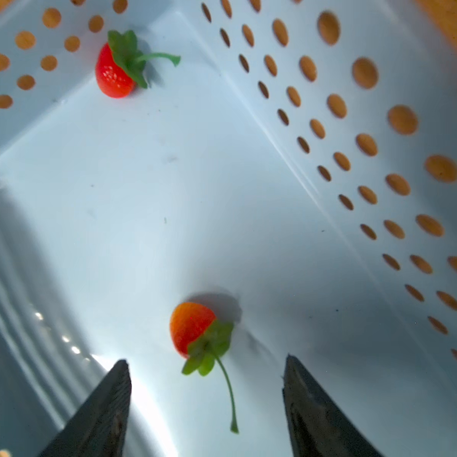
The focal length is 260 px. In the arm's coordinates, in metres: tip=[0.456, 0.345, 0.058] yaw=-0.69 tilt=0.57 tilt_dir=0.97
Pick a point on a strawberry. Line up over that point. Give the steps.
Strawberry: at (120, 62)
Going straight down, the gripper lands at: (201, 343)
Gap right in the image ~ -0.043 m
Gap up in the image ~ 0.134 m
Image right, in the arm's axes = (cos(yaw), sin(yaw)) = (cos(-0.69), sin(-0.69)) = (0.771, -0.637)
Image up, in the arm's axes = (-sin(yaw), cos(yaw)) = (0.637, 0.771)
Move = gap right * image right + gap up * image up = -0.043 * (0.771, -0.637) + 0.134 * (0.637, 0.771) = (0.052, 0.131) m
Target = tip + move = (0.456, 0.345) + (0.052, 0.131) = (0.508, 0.476) m
Distance to move = sqrt(0.052**2 + 0.131**2) = 0.141 m
Already lined up (within 0.02 m)? 0.141 >= 0.02, so no
